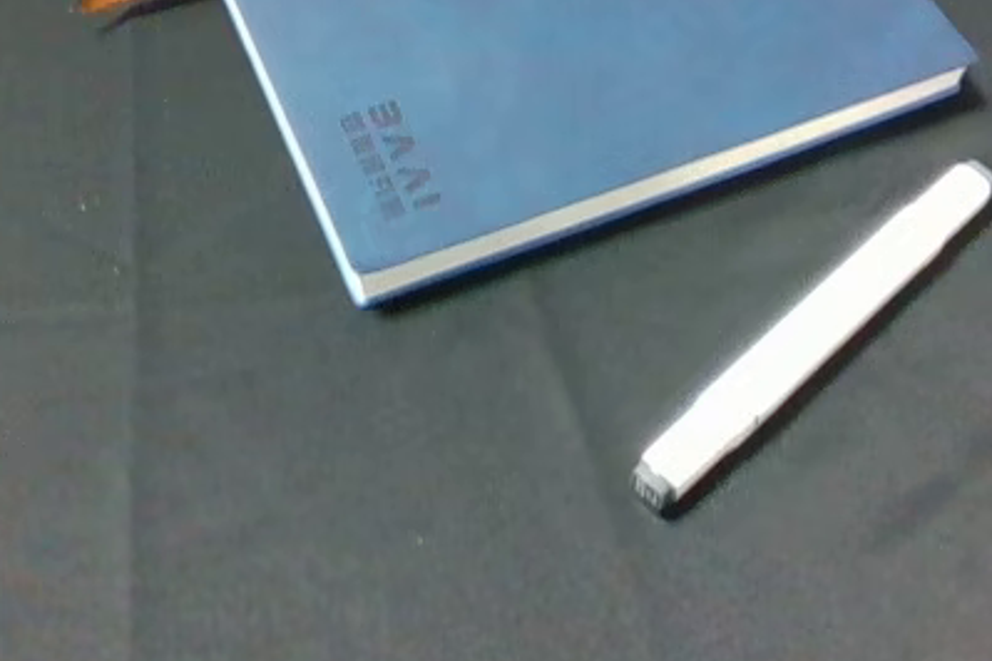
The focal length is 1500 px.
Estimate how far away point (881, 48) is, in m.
0.471
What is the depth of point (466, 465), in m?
0.404
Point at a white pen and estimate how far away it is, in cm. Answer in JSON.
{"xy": [831, 314], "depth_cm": 42.9}
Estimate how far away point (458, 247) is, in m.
0.423
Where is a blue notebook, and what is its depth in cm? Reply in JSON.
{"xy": [528, 36], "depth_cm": 46.6}
